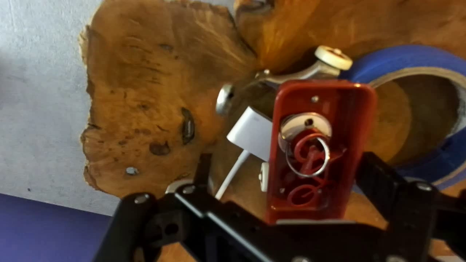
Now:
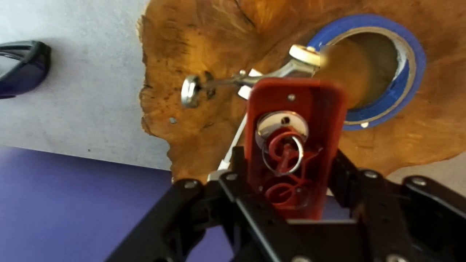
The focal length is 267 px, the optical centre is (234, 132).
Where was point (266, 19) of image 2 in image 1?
[274, 47]
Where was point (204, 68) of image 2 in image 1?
[181, 104]
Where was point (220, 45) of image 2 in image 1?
[205, 75]
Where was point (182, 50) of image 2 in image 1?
[149, 77]
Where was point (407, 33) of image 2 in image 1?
out of view
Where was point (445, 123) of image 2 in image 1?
out of view
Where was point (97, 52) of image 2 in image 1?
[39, 68]
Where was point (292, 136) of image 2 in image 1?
moved
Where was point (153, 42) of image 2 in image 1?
[104, 66]
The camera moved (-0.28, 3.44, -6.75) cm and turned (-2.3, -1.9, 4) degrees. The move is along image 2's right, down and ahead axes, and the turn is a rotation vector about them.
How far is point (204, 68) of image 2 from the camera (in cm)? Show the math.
In image 1: (181, 104)
Lens distortion: small
Without the rotation = (181, 104) rotated by (2.3, 1.9, -4) degrees = (188, 97)
Shift in y = 97 - 68 = 29 px
Pixels from centre = 97 - 132 = -35 px
Depth = (focal length * move down - pixels from centre * move ahead) / shift = (267 * 3.44 - (-35) * (-6.75)) / 29 = (918.48 - 236.25) / 29 = 682.23 / 29 = 23.5 cm
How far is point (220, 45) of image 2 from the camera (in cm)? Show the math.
In image 1: (205, 75)
Lens distortion: small
Without the rotation = (205, 75) rotated by (2.3, 1.9, -4) degrees = (209, 66)
Shift in y = 66 - 45 = 21 px
Pixels from centre = 66 - 132 = -66 px
Depth = (focal length * move down - pixels from centre * move ahead) / shift = (267 * 3.44 - (-66) * (-6.75)) / 21 = (918.48 - 445.5) / 21 = 472.98 / 21 = 22.5 cm
